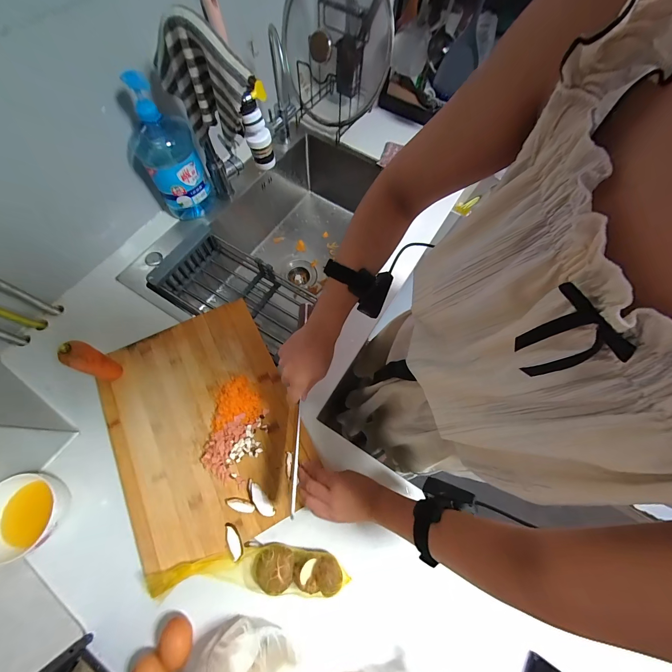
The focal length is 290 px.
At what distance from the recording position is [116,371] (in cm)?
53.0

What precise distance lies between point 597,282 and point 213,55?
55.7 cm

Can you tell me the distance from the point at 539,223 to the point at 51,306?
2.716 ft

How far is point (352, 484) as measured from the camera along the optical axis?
436mm

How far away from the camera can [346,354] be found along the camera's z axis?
0.60 meters

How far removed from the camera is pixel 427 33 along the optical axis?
2.229 ft

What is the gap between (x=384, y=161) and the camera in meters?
0.80

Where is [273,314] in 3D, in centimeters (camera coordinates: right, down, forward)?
(-15.9, -5.6, 73.4)

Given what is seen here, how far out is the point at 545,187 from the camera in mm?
197

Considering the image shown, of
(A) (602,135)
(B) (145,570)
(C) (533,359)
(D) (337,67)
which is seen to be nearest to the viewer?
(A) (602,135)

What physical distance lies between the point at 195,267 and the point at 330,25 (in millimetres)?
700

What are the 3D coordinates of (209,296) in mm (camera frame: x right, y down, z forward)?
(-361, -112, 824)

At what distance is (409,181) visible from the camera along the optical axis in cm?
33.7

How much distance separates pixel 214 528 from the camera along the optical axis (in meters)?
0.46

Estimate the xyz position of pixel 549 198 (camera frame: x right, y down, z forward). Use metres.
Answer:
(0.143, -0.092, 0.194)

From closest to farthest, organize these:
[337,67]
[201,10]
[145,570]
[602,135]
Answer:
[602,135]
[145,570]
[201,10]
[337,67]

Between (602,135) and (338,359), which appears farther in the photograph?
(338,359)

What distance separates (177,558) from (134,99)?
2.540ft

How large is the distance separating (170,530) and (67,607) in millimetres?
179

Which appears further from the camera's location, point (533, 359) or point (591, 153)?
point (533, 359)

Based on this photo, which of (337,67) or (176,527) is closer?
(176,527)

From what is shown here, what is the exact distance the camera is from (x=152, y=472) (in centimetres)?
48.7

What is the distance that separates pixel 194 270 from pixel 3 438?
0.47 metres
